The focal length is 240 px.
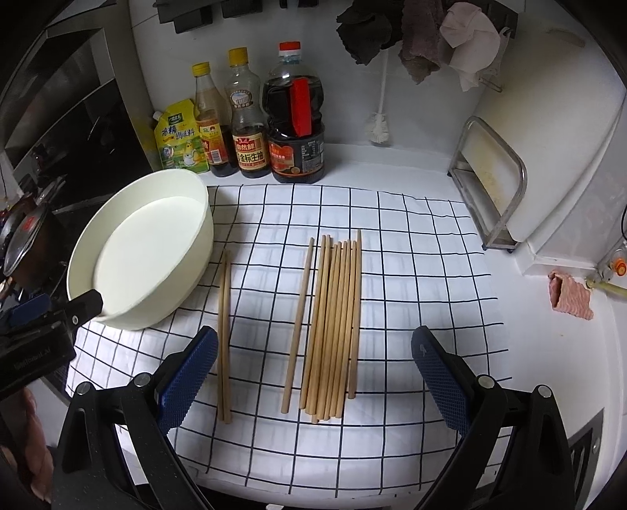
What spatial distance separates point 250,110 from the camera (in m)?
0.333

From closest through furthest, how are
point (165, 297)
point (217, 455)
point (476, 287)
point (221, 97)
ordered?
point (217, 455)
point (165, 297)
point (476, 287)
point (221, 97)

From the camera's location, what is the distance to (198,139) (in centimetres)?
41.7

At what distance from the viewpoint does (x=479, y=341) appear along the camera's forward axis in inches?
9.83

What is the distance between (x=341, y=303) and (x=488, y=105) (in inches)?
17.57

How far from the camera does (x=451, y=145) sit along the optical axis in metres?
0.410

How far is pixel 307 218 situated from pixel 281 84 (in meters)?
0.220

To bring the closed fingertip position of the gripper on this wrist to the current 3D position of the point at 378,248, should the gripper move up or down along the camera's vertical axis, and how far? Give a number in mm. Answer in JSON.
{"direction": "up", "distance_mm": 65}

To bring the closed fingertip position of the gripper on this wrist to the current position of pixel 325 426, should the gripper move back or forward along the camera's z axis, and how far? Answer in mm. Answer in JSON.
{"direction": "forward", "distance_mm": 89}

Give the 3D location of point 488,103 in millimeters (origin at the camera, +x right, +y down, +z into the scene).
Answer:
(320, -304, 279)

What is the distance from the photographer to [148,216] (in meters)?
0.365

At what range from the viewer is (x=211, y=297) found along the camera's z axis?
30.4 cm

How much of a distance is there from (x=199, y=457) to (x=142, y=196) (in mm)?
447

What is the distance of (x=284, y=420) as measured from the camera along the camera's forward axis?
22.2cm

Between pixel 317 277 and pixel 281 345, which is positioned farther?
pixel 317 277

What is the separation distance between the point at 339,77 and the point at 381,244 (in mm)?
311

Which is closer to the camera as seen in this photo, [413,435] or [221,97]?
[413,435]

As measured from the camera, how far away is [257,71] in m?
0.308

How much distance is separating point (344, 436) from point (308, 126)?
417 mm

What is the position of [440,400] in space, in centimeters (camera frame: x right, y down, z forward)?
(4.8, 5.1, 7.4)

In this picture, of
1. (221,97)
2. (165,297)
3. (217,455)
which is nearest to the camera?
(217,455)

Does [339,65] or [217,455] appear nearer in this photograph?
[217,455]

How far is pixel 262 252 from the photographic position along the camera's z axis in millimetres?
343

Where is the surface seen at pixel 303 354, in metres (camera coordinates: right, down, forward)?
(-0.013, 0.099, 0.265)

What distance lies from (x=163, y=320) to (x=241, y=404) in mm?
161

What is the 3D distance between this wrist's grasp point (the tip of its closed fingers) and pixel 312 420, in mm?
156

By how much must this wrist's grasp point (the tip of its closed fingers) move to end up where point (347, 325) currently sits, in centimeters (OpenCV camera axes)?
(3.7, 3.1, 15.1)
